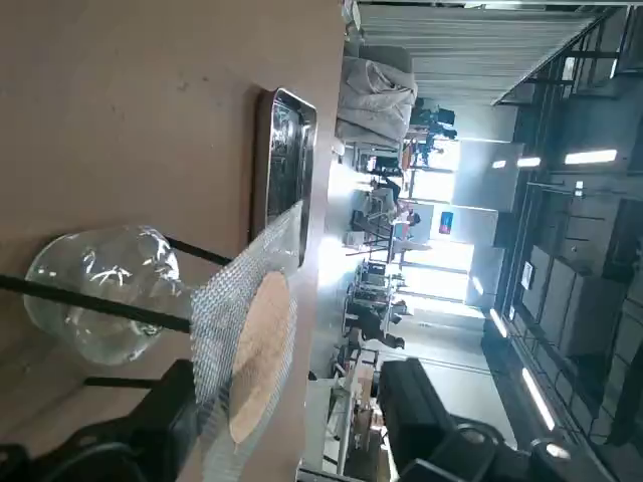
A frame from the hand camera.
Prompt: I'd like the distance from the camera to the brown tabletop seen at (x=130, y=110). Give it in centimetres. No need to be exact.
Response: Around 26 centimetres.

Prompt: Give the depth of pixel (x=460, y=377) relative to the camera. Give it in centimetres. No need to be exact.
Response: Around 591 centimetres.

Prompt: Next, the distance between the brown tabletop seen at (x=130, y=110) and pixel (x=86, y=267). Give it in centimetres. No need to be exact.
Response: Around 12 centimetres.

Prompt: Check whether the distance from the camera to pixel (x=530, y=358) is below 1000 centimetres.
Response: Yes.

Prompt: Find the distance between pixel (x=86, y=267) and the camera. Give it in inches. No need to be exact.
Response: Around 8 inches.

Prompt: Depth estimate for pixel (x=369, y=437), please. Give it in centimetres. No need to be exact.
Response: Around 275 centimetres.

